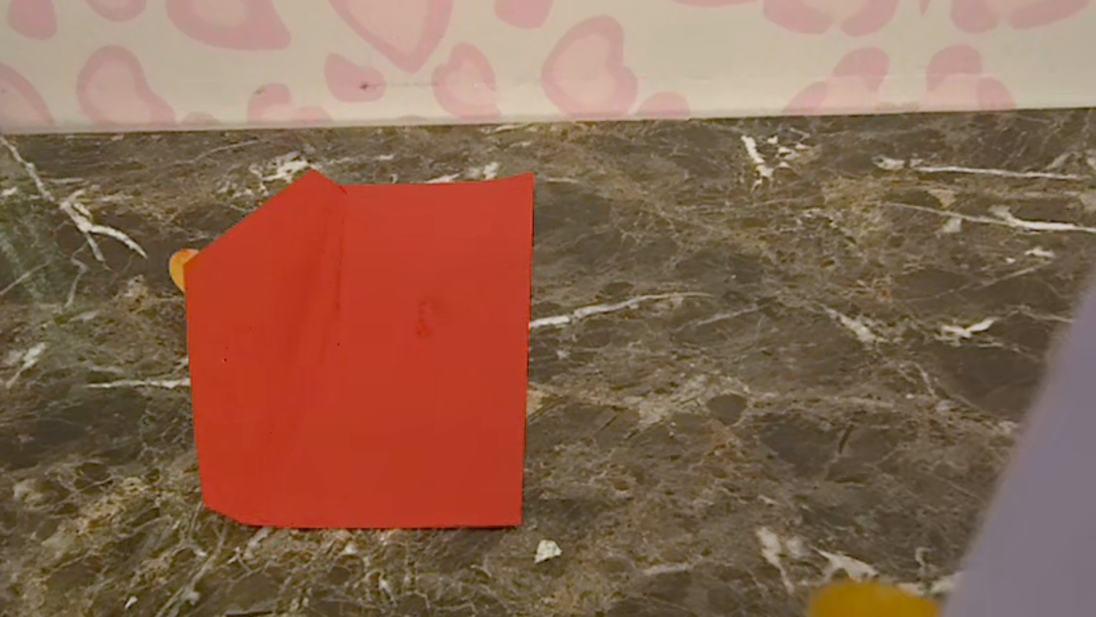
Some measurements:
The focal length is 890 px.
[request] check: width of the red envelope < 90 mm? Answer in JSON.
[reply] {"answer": false}
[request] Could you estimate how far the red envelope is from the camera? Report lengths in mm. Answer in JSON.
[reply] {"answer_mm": 429}
